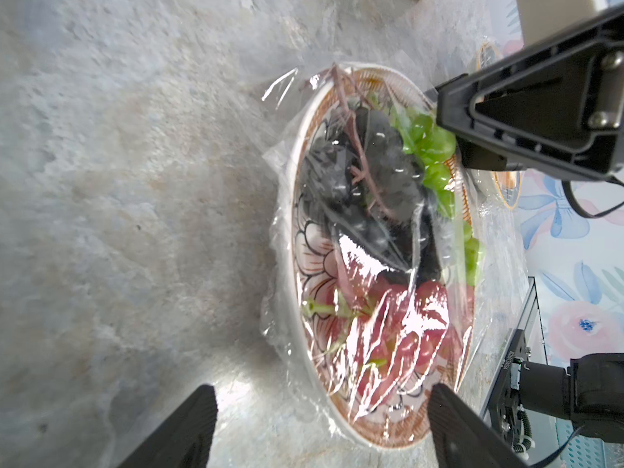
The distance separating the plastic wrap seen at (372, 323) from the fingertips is 3.8 centimetres.
